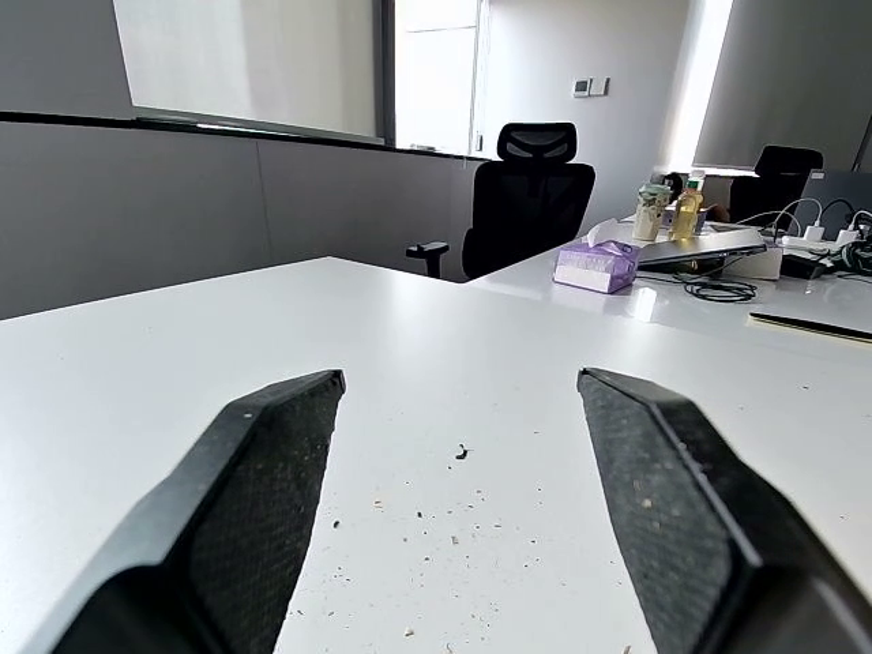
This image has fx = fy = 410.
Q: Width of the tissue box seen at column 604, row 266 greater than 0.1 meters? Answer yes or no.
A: no
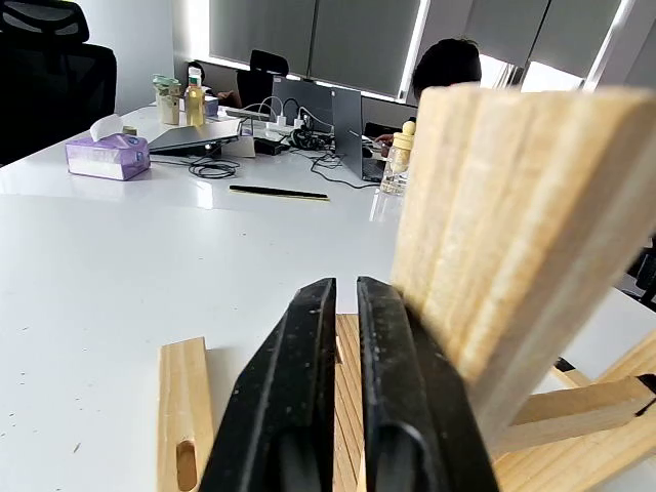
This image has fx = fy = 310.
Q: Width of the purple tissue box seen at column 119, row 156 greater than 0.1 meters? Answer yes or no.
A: no
